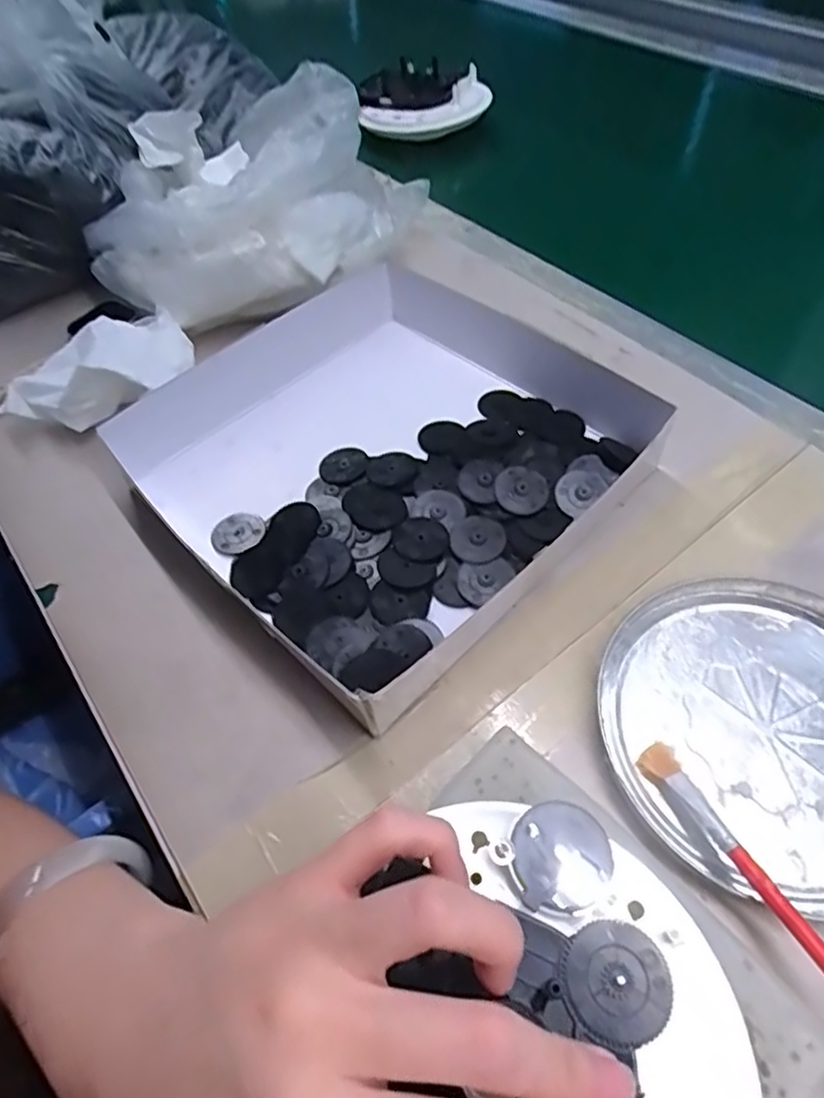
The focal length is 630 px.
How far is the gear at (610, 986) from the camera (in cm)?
16.4
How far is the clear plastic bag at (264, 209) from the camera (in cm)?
40.5
